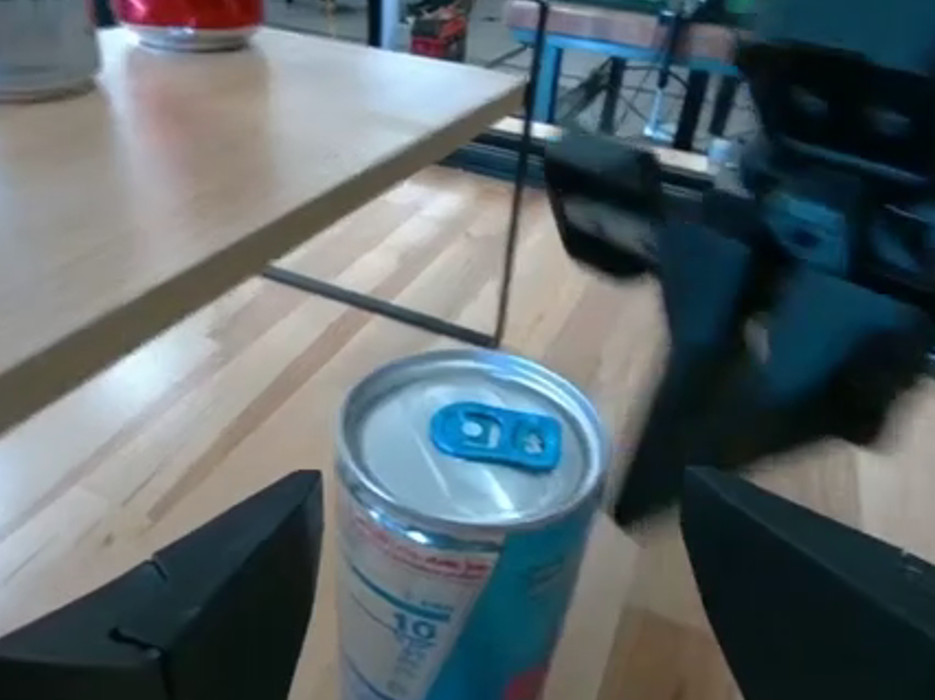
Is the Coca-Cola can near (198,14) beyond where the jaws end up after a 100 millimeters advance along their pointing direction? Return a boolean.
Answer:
True
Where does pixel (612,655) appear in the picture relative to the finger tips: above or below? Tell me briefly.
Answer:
Pixel (612,655) appears below the finger tips in the picture.
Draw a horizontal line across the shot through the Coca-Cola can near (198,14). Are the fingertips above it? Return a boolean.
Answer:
False.
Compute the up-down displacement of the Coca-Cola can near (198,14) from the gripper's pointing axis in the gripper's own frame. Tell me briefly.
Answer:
About 100 millimeters up.
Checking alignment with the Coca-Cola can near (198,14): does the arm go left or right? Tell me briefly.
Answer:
Pretty sure it's left.
